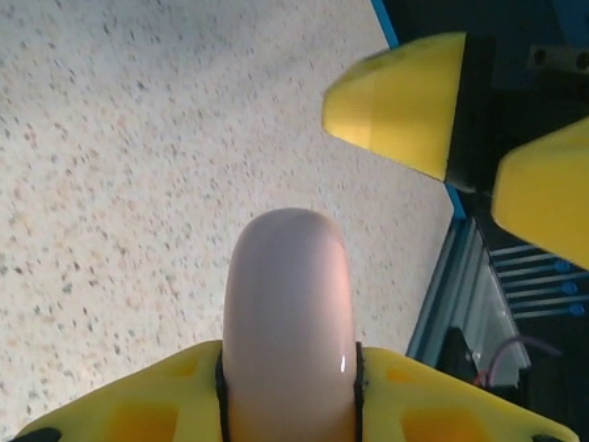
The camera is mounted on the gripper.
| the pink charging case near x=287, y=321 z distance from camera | 7.2 cm. |
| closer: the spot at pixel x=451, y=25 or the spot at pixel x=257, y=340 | The spot at pixel x=257, y=340. |
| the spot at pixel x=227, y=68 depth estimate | 32.0 cm. |
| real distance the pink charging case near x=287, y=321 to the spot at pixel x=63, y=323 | 16.0 cm. |
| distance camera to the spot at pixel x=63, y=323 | 20.2 cm. |
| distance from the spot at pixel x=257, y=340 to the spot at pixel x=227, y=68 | 27.6 cm. |
